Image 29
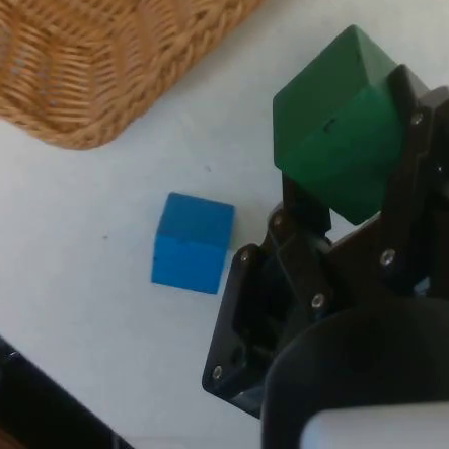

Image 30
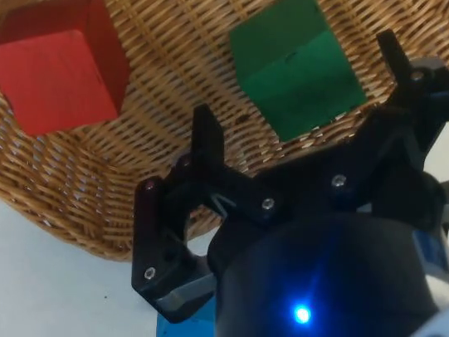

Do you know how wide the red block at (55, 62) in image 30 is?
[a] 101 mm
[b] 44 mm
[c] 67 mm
c
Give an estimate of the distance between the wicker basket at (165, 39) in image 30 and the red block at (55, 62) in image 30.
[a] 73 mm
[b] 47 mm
a
